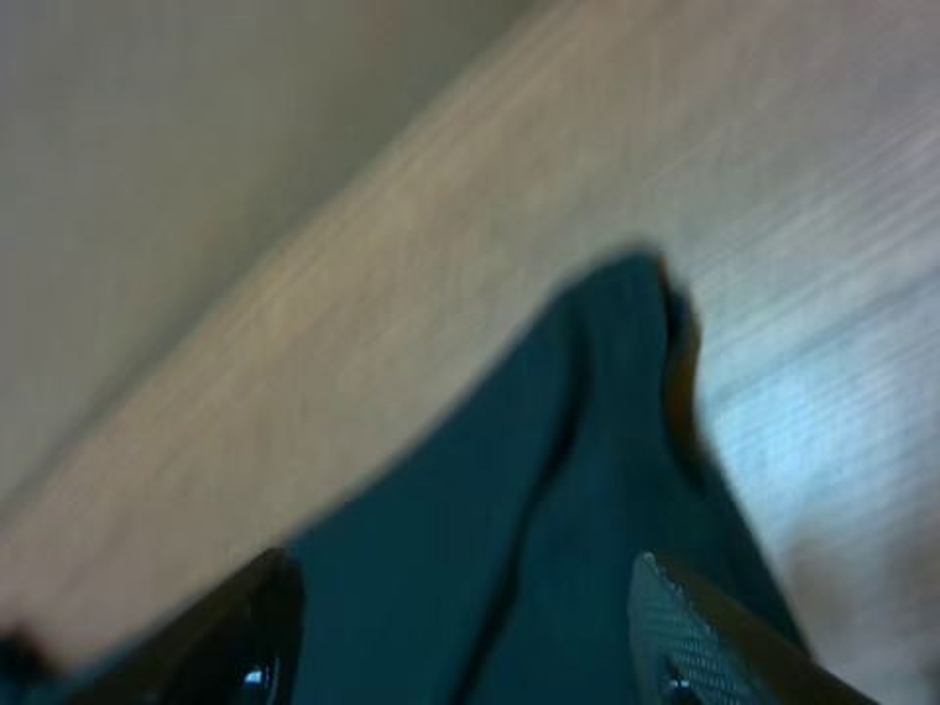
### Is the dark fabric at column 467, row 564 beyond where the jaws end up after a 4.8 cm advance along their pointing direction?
yep

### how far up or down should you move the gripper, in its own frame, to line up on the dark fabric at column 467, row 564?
down: 9.2 cm

